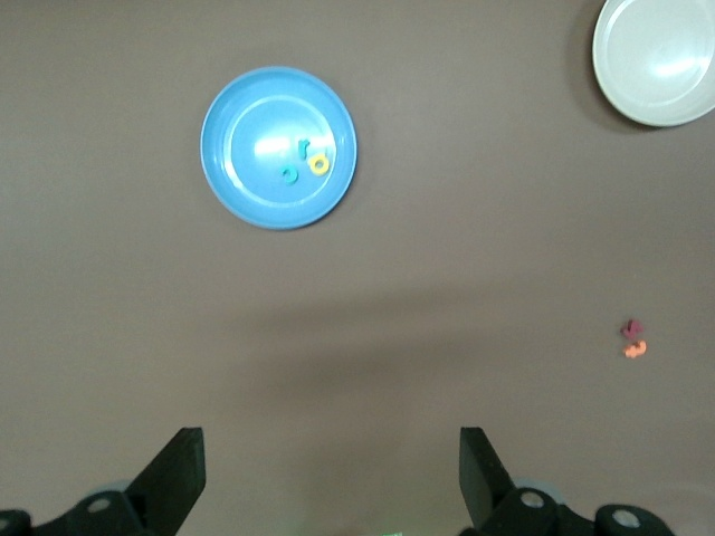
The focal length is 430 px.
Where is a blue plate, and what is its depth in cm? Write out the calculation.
Pixel: (279, 140)
Edges: (278, 67), (278, 228)
Span in pixels = 228 - 67 = 161 px
Actual span ≈ 19.8 cm
Depth = focal length * actual span / span in pixels = 430 * 19.8 / 161 = 52.9 cm
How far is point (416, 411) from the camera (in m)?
0.63
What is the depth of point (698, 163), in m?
0.58
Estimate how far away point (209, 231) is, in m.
0.58
